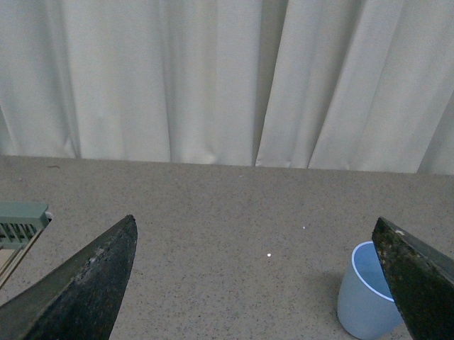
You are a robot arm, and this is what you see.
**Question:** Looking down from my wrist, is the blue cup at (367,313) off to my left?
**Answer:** no

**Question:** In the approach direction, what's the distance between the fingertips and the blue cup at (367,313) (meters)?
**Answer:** 0.113 m

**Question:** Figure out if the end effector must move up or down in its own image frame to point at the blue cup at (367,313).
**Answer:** down

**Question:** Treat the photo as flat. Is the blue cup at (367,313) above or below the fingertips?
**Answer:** below

